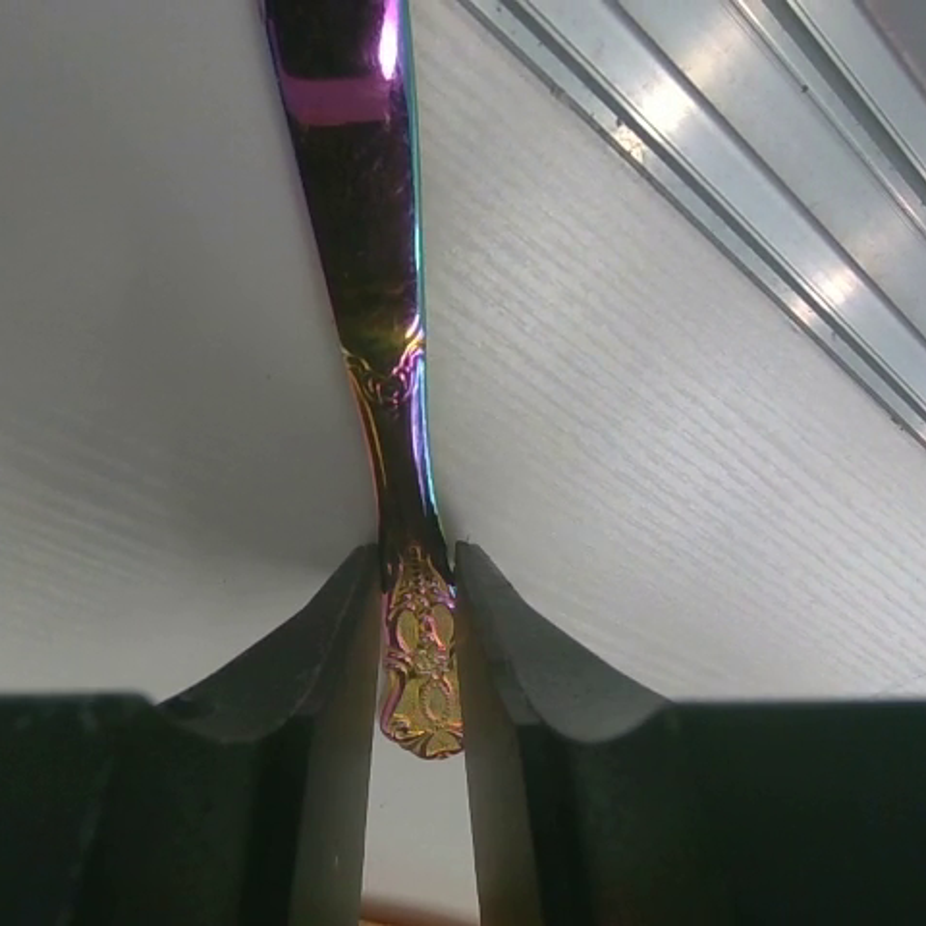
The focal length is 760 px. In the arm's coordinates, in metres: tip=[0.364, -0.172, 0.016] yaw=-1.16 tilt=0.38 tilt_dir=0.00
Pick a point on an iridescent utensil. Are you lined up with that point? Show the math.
Iridescent utensil: at (338, 49)
Where the gripper would land: (414, 562)
Gap right in the picture ≈ -0.010 m
Gap up in the picture ≈ 0.089 m
Picture right, in the arm's axes = (cos(yaw), sin(yaw)) = (cos(-1.16), sin(-1.16)) = (0.399, -0.917)
Picture up, in the arm's axes = (-sin(yaw), cos(yaw)) = (0.917, 0.399)
Move = gap right * picture right + gap up * picture up = -0.010 * (0.399, -0.917) + 0.089 * (0.917, 0.399) = (0.078, 0.045) m
Goal = tip + move = (0.364, -0.172) + (0.078, 0.045) = (0.442, -0.127) m
Length of the move = sqrt(0.078^2 + 0.045^2) = 0.090 m
Lined up (within 0.02 m)? 0.090 >= 0.02, so no
